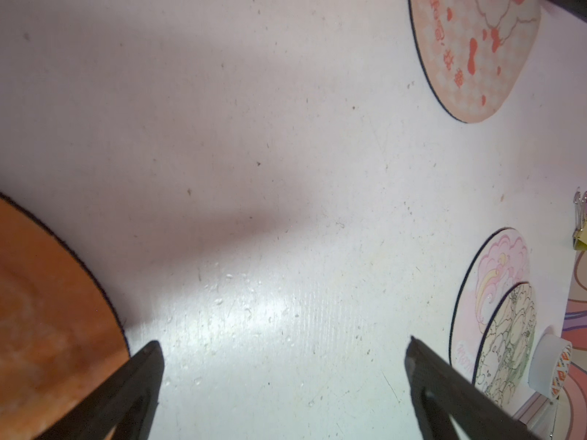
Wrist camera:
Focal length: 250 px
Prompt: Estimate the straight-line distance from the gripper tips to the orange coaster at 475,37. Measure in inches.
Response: 10.5 in

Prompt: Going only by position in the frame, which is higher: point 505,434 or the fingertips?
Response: the fingertips

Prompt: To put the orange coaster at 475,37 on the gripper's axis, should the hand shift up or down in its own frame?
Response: up

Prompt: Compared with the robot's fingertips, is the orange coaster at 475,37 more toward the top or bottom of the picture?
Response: top

